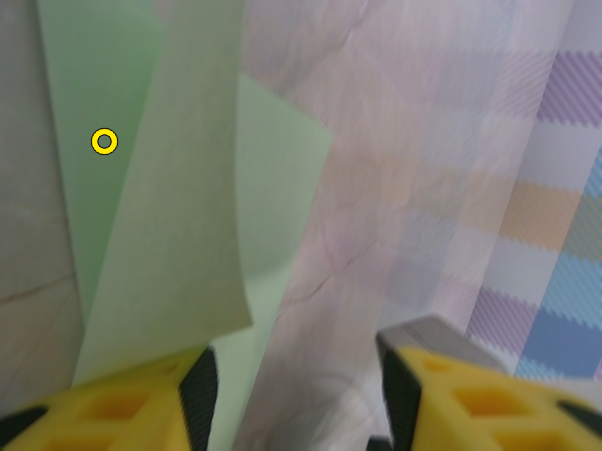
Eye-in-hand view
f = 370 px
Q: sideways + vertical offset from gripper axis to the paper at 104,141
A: left by 3.3 cm / up by 5.8 cm
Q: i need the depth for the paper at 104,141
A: 6.2 cm
